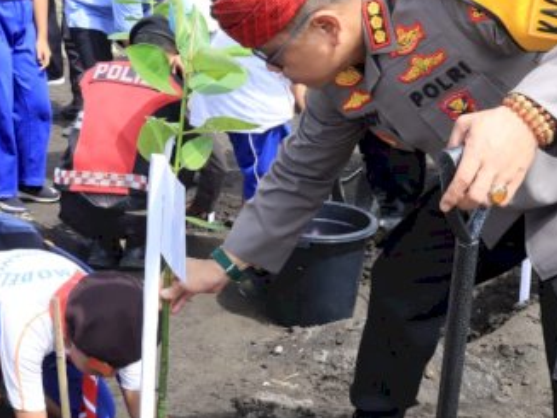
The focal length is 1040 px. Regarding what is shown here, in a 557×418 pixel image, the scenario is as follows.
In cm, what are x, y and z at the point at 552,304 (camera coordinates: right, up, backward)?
(60, -21, -227)

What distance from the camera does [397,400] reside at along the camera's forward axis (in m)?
2.93

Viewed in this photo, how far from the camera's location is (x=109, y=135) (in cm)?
449

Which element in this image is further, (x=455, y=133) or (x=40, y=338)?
(x=40, y=338)

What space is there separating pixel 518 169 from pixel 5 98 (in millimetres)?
4051

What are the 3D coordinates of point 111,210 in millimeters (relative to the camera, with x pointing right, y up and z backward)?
(-737, -8, -4587)

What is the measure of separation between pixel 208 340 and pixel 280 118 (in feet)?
3.67

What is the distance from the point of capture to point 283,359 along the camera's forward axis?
404cm

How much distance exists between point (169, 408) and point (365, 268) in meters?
1.73

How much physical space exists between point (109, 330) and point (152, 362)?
0.62 metres

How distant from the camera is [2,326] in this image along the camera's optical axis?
281cm

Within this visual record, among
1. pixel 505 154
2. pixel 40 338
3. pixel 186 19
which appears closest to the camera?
pixel 505 154

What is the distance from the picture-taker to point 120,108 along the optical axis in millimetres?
4467

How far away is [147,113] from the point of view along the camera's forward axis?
14.6 feet

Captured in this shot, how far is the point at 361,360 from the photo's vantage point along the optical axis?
2938mm

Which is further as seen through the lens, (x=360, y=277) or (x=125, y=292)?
(x=360, y=277)

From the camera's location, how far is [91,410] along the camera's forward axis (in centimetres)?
308

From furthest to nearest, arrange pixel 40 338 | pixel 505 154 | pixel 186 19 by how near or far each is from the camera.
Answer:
pixel 40 338 > pixel 186 19 > pixel 505 154

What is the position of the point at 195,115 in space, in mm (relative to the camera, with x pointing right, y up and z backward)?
(-376, 422, -4689)

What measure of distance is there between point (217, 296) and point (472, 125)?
118 inches

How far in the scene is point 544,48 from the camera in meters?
2.05

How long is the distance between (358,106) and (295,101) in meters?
3.15
